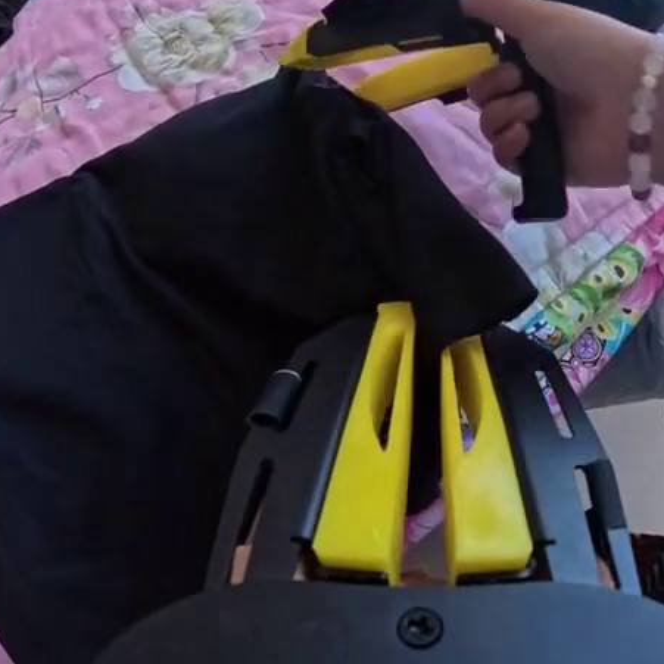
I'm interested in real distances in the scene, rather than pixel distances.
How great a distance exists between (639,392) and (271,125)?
0.504m

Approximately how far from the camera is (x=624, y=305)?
1.014ft

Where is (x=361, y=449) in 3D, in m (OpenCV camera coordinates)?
(0.005, 0.023, 0.080)

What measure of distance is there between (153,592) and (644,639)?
0.228 meters

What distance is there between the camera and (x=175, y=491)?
20.5 cm

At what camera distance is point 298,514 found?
0.229ft

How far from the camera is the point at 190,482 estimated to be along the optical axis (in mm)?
208

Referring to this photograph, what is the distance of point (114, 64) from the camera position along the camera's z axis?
0.376 metres

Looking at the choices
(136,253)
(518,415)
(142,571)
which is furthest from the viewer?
(136,253)

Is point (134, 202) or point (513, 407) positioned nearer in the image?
point (513, 407)

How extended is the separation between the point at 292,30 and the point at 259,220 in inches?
10.84

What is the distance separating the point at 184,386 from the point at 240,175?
12.3cm

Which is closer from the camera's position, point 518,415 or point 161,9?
point 518,415

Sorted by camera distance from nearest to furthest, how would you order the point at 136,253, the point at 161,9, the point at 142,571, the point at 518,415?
the point at 518,415, the point at 142,571, the point at 136,253, the point at 161,9

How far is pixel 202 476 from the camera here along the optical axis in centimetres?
21.0

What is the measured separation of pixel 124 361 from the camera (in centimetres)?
22.0

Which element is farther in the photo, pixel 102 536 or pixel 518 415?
pixel 102 536

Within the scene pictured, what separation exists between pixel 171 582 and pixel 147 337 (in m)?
0.131

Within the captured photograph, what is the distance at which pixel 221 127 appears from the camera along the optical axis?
0.247m

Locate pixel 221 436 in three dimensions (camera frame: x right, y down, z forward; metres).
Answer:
(-0.060, 0.055, 0.219)

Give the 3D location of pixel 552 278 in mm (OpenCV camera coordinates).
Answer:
(154, -37, 259)

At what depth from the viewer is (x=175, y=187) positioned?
24.3 cm

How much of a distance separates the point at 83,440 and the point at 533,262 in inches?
11.63
